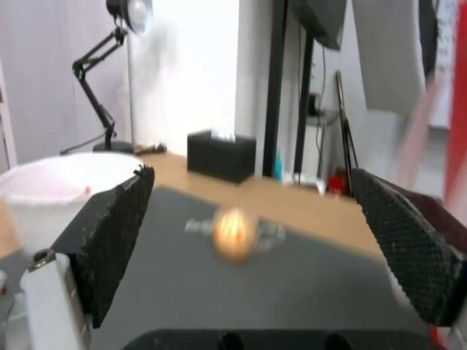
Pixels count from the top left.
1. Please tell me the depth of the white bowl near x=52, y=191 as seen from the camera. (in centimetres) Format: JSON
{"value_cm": 49.0}
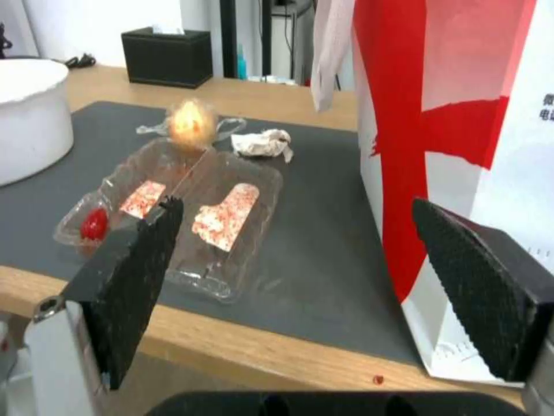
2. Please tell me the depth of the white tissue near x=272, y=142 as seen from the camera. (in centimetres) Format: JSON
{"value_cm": 47.0}
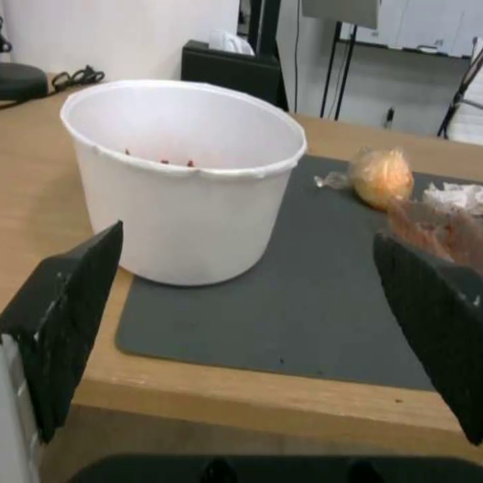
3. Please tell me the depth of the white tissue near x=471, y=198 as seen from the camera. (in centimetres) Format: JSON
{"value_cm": 45.9}
